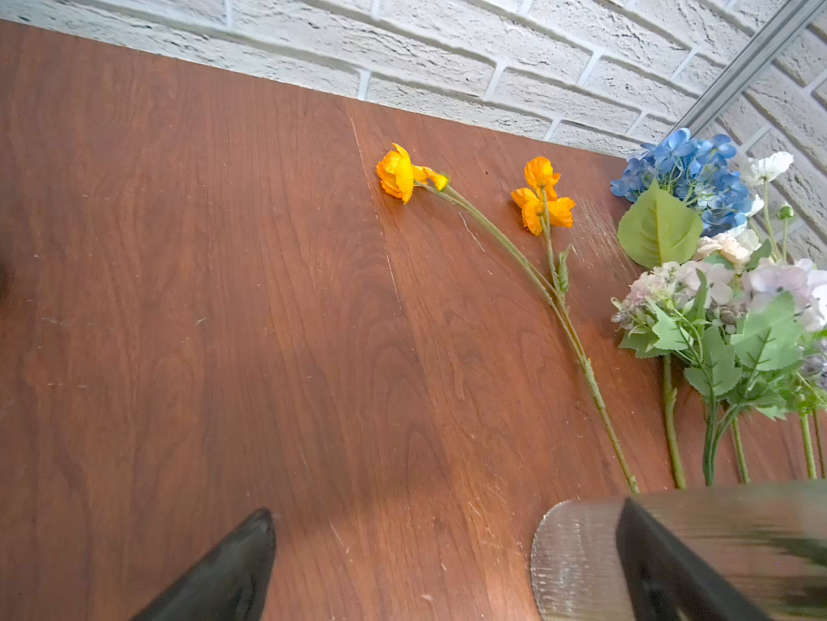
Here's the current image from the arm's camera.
how far ahead along the gripper direction is the thick green stem at x=669, y=395 -> Roughly 221 millimeters.
how much do we shift the wrist sideways to center the fingers on the thick green stem at x=669, y=395 -> 224 millimeters right.
